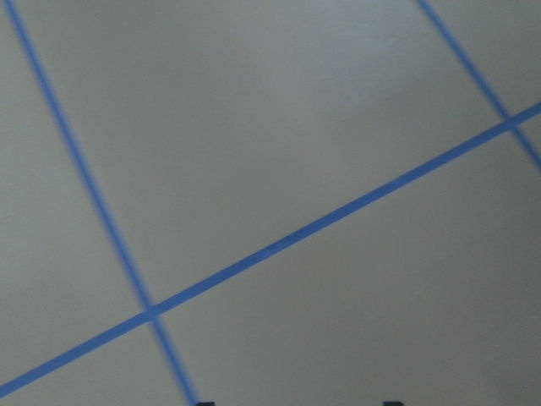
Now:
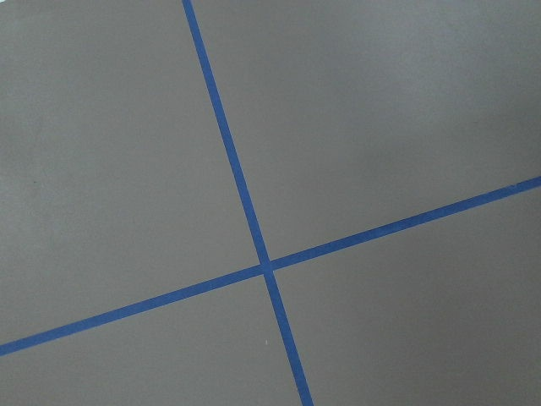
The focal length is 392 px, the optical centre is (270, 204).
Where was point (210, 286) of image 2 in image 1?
[98, 343]
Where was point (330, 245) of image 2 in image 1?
[218, 276]
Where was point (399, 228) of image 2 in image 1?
[285, 245]
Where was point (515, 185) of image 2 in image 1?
[396, 179]
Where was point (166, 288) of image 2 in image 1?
[51, 353]
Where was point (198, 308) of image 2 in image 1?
[87, 369]
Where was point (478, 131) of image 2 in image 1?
[352, 129]
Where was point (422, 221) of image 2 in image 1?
[307, 233]
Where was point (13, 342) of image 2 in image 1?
out of view
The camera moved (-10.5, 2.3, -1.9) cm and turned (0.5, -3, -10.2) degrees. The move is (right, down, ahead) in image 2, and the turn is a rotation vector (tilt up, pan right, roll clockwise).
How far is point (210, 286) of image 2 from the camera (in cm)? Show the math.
Same point in image 1: (98, 343)
Lens distortion: small
Without the rotation = (98, 343) rotated by (-0.5, 3, 10.2) degrees = (100, 313)
Parallax in x = 100 - 210 = -110 px
Pixels from centre = 100 - 270 = -170 px
Depth = (focal length * move right - pixels from centre * move ahead) / parallax = (392 * (-10.5) - (-170) * (-1.9)) / (-110) = (-4116 - 323) / (-110) = -4439 / (-110) = 40.4 cm
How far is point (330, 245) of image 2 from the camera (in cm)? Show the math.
Same point in image 1: (218, 276)
Lens distortion: small
Without the rotation = (218, 276) rotated by (-0.5, 3, 10.2) degrees = (226, 271)
Parallax in x = 226 - 330 = -104 px
Pixels from centre = 226 - 270 = -44 px
Depth = (focal length * move right - pixels from centre * move ahead) / parallax = (392 * (-10.5) - (-44) * (-1.9)) / (-104) = (-4116 - 83.6) / (-104) = -4199.6 / (-104) = 40.4 cm
